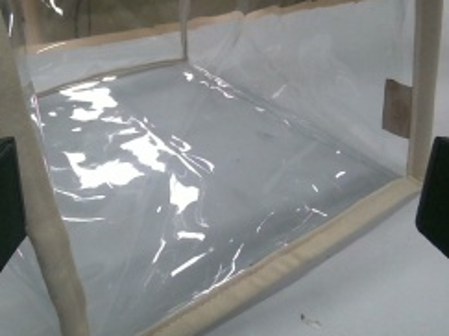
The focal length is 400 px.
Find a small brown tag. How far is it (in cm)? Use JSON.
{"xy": [396, 106], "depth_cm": 22.3}
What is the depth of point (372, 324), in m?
0.154
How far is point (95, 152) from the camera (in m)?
0.267
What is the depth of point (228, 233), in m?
0.203
